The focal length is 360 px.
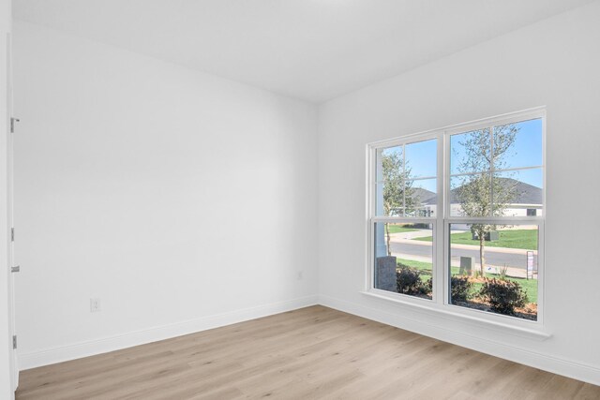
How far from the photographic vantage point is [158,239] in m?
3.60

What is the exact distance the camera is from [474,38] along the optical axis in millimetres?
3217

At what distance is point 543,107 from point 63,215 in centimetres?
413

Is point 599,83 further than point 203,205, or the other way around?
point 203,205

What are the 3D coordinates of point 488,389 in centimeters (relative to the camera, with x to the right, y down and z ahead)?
(136, 136, 257)

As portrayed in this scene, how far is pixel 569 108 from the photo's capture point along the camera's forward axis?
278 centimetres

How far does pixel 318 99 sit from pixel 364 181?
1.35 m

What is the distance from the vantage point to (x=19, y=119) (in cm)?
287

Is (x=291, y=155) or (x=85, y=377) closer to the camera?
(x=85, y=377)

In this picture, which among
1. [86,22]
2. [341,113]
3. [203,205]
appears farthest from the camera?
[341,113]

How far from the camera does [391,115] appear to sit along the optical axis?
4090 millimetres

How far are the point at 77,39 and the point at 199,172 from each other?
1.60m

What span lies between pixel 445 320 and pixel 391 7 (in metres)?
2.89

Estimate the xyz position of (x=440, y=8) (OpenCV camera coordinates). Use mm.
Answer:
(1080, -1473, 2754)

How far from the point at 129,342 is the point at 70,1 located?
292 cm

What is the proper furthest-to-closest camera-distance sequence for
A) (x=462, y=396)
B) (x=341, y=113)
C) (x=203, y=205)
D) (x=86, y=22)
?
1. (x=341, y=113)
2. (x=203, y=205)
3. (x=86, y=22)
4. (x=462, y=396)

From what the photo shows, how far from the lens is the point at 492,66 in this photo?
322 centimetres

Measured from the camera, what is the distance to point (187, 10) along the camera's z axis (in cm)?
279

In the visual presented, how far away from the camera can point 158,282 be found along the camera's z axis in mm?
3588

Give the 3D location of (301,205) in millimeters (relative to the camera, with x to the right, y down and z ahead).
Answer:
(19, 77, 4867)

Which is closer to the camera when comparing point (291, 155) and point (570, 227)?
point (570, 227)

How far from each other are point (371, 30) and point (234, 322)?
334 cm

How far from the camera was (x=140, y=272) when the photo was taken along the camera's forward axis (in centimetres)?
347
